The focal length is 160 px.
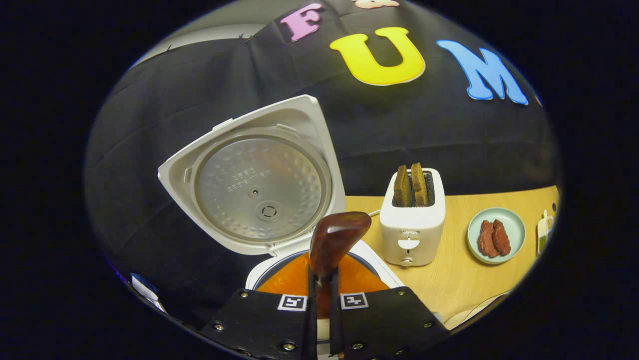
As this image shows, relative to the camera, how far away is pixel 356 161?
64.3cm

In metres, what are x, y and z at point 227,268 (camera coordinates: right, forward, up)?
(-0.465, 0.590, -0.485)

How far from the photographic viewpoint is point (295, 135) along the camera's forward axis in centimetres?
16.3

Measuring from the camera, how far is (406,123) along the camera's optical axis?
0.466 metres

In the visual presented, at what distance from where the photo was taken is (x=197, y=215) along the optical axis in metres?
0.170

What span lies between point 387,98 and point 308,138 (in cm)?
47.5

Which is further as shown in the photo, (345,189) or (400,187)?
(345,189)

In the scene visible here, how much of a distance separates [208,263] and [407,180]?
0.864 meters

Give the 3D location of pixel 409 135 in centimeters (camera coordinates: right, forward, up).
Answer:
(31.3, 48.3, 18.9)

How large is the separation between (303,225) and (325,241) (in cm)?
16.3

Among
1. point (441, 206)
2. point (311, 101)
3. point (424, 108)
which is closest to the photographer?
point (311, 101)

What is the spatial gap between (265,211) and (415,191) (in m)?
0.261

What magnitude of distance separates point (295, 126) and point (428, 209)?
0.256m

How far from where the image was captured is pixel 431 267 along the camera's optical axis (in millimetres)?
248

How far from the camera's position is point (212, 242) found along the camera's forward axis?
22.19 inches

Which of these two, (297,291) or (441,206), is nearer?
(297,291)

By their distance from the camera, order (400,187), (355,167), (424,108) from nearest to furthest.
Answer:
(400,187) → (424,108) → (355,167)

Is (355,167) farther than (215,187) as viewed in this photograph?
Yes

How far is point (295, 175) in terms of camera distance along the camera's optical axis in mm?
192

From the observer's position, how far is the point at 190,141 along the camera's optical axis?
50.6cm

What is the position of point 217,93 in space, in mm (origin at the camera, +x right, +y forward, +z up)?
(-532, 569, 524)

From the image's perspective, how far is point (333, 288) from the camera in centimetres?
7.9
